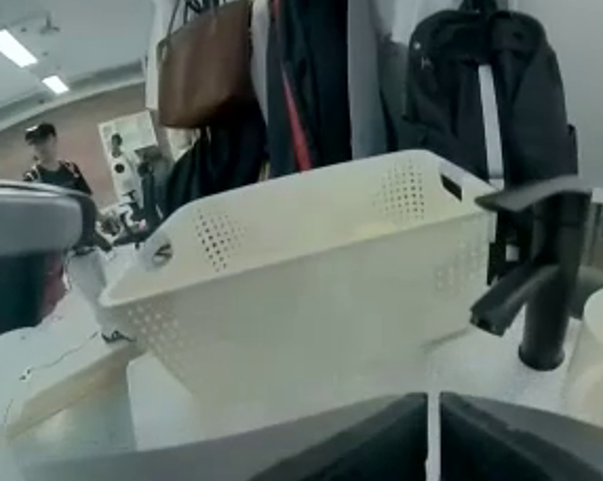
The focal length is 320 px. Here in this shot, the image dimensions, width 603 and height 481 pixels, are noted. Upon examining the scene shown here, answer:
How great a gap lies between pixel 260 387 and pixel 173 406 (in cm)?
12.5

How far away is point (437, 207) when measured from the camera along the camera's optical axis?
39.7cm

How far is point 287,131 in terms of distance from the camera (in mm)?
780

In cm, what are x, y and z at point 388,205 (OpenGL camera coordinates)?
(12.8, 5.3, -46.8)

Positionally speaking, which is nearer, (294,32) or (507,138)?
(507,138)

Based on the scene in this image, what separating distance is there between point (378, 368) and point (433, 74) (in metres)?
0.448

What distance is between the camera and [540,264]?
0.591ft

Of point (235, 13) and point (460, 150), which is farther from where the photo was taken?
point (235, 13)

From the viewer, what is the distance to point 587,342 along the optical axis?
14.4 centimetres

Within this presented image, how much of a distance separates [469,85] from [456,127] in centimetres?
10.0

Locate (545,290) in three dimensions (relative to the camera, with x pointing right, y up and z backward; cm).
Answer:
(18.2, -4.0, -19.2)

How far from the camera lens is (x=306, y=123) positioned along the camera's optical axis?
0.746 meters

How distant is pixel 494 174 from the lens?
0.438 metres

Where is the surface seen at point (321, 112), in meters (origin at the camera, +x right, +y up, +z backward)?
(0.034, 0.288, -0.713)

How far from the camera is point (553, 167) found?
1.181 feet

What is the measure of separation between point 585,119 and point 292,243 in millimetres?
900

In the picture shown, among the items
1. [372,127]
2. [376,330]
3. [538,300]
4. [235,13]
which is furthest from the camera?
[235,13]

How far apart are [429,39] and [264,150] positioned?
54.3cm

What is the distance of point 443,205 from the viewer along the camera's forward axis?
0.372 meters

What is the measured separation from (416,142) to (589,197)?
330mm

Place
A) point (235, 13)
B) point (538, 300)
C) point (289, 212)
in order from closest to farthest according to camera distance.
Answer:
point (538, 300) → point (289, 212) → point (235, 13)

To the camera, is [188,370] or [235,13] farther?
[235,13]

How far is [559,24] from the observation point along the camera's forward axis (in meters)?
0.605
